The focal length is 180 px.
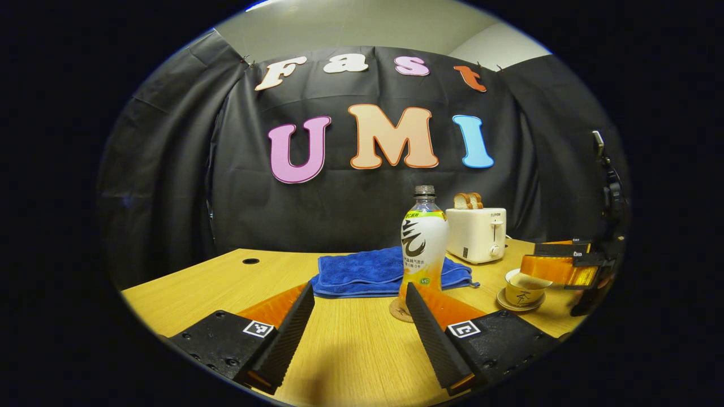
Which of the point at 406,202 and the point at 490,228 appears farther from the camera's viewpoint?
the point at 406,202

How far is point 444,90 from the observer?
2.338 ft

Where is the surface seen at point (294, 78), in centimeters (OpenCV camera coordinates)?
(-39.1, -81.8, 72.2)

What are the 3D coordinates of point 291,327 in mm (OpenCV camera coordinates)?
(-42, 78, 76)

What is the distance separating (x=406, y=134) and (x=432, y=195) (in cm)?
57.5

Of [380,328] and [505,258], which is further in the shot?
[505,258]

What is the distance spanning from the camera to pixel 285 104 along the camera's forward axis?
0.72m

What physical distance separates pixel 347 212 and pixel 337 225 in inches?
2.90

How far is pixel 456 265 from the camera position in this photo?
35.9 centimetres

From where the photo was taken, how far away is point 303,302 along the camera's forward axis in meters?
0.11

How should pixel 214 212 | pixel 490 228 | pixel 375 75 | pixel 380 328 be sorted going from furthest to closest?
1. pixel 375 75
2. pixel 214 212
3. pixel 490 228
4. pixel 380 328

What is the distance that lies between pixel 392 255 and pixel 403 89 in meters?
0.86

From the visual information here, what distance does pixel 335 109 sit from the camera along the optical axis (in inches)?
27.38

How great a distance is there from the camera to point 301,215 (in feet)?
2.35

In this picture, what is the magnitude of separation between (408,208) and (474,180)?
13.85 inches

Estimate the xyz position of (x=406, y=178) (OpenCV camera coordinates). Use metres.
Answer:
(0.172, -0.129, 0.711)

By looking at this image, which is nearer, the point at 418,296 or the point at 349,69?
the point at 418,296

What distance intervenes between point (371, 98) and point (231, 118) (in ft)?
2.35

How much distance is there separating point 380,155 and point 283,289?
61.9cm

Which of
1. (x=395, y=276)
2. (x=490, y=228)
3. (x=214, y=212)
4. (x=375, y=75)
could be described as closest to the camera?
(x=395, y=276)

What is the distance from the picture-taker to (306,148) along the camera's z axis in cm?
71.6

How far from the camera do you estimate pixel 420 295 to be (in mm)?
115

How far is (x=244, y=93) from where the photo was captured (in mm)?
683
